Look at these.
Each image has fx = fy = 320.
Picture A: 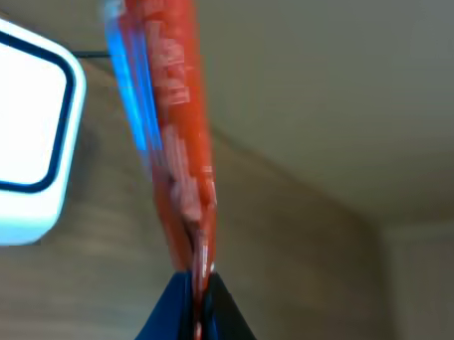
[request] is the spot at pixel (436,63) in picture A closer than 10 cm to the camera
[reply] no
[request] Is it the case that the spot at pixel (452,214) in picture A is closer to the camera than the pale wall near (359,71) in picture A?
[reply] no
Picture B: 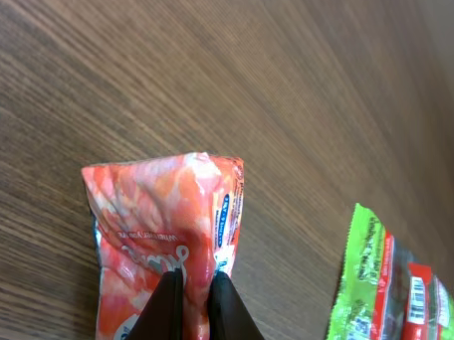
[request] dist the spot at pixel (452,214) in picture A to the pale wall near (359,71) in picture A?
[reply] 50.4 cm
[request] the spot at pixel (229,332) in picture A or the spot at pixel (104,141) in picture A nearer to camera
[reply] the spot at pixel (229,332) in picture A
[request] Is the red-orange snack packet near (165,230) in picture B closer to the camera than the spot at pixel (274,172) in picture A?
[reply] yes
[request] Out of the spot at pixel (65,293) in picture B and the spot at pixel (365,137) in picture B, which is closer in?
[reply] the spot at pixel (65,293) in picture B
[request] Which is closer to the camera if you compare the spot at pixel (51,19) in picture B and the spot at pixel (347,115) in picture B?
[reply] the spot at pixel (51,19) in picture B
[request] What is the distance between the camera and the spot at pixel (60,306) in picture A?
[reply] 22.7 cm
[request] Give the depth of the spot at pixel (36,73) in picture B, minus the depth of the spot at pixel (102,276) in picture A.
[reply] -15.3 cm
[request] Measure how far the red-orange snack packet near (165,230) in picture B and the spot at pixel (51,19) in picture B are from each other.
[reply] 8.7 cm
